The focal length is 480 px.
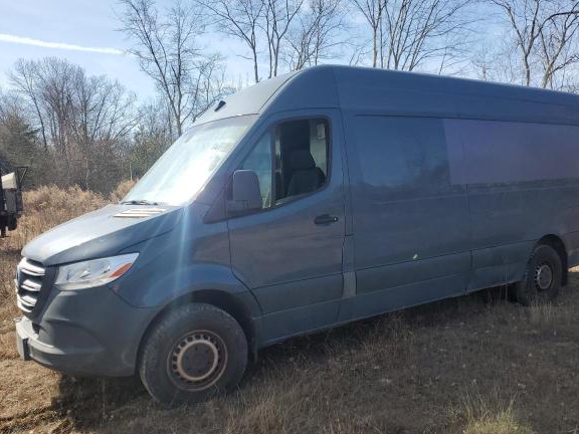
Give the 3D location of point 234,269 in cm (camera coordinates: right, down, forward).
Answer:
(-42, 41, 373)

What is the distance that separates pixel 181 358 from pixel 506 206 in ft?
13.0

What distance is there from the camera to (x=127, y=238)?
3404mm

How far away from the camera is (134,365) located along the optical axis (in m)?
3.44

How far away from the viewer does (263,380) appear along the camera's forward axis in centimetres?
405

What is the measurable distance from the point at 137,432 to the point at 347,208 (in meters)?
2.38

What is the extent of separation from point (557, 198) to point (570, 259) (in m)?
0.92

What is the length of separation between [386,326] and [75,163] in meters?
34.9

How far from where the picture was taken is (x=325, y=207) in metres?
4.11

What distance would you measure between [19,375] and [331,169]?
10.8ft

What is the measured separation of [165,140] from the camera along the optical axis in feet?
94.2

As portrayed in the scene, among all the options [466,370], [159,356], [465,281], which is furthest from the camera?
[465,281]

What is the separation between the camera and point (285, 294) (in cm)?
400

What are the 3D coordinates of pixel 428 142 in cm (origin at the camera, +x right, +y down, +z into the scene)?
(141, -76, 490)

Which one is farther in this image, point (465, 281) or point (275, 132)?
point (465, 281)

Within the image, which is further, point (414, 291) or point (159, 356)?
point (414, 291)

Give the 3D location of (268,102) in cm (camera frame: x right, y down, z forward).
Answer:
(-17, -95, 406)

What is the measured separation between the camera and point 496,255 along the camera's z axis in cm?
544

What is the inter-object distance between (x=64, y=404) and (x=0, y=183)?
9.65 metres

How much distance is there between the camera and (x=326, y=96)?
14.1 feet

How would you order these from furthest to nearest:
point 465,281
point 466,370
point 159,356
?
point 465,281 > point 466,370 > point 159,356

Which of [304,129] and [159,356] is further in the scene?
[304,129]

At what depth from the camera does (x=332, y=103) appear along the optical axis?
430cm
